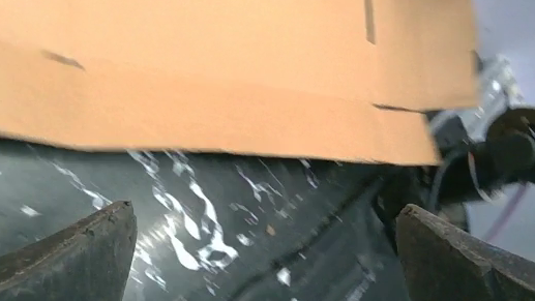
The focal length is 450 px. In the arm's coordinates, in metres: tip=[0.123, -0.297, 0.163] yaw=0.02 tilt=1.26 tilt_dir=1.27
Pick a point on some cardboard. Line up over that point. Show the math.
Cardboard: pixel (248, 31)
Where the gripper would land: (84, 237)
Gap right in the picture ~ 0.108 m
Gap up in the picture ~ 0.168 m
Picture right, in the arm's axes = (cos(yaw), sin(yaw)) = (cos(0.02), sin(0.02)) = (1.000, 0.020)
Picture up, in the arm's axes = (-sin(yaw), cos(yaw)) = (-0.020, 1.000)
Move = gap right * picture right + gap up * picture up = 0.108 * (1.000, 0.020) + 0.168 * (-0.020, 1.000) = (0.105, 0.170) m
Goal = tip + move = (0.123, -0.297) + (0.105, 0.170) = (0.228, -0.127) m
Distance to move = sqrt(0.105**2 + 0.170**2) = 0.200 m
Lined up to begin with (within 0.02 m)? 0.200 >= 0.02, so no
